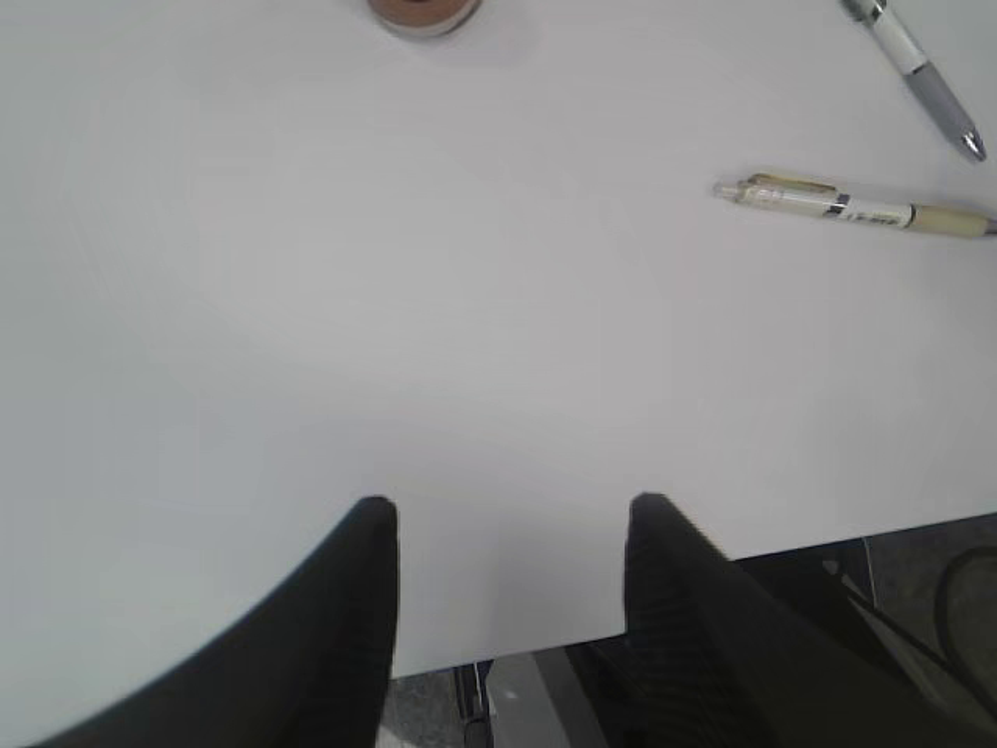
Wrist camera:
The side of the gripper that the beige pen near (770,194) is on is the right.
Per the wrist feed, pointing the jaws at the beige pen near (770,194) needs a move up.
Looking through the camera, the beige pen near (770,194) is about 35.8 centimetres away.
